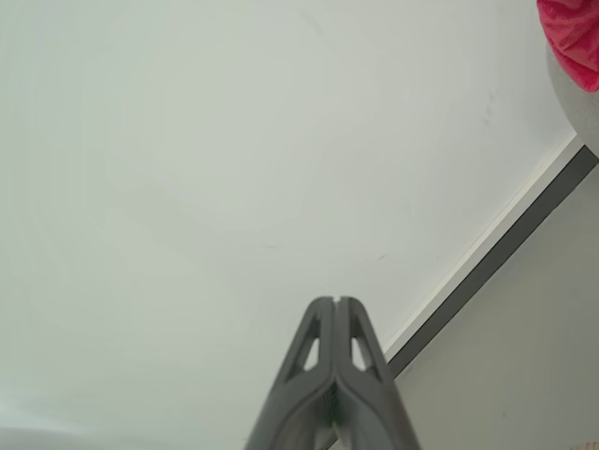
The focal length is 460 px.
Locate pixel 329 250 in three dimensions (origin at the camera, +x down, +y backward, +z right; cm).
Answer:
(4.3, -77.5, 5.1)

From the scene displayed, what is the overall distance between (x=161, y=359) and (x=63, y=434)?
341 millimetres

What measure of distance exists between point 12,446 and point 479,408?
101.4 cm

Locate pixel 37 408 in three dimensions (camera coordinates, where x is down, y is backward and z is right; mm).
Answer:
(384, -958, -549)

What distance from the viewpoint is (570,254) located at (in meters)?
0.66

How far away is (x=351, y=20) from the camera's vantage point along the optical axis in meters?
0.62

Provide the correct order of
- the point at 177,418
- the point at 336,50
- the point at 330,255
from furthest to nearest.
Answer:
the point at 177,418
the point at 330,255
the point at 336,50

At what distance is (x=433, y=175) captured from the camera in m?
0.71

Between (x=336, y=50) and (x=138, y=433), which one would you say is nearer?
(x=336, y=50)

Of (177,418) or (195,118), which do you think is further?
(177,418)

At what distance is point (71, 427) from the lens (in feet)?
3.24

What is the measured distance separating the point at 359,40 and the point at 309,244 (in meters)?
0.32

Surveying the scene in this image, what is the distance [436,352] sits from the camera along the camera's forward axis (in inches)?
32.90

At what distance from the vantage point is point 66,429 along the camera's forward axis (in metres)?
0.99

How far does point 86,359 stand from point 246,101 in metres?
0.59

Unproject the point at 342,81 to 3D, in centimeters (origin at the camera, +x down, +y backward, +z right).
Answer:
(-19.5, -65.1, 6.0)

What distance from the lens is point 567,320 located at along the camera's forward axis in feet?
1.98

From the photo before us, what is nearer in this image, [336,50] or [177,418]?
[336,50]

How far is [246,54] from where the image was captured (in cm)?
63.9

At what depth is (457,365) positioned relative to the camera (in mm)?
765

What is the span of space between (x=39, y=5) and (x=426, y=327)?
0.76 m

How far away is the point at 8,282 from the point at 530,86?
890 millimetres

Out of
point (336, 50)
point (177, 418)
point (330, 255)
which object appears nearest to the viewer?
point (336, 50)
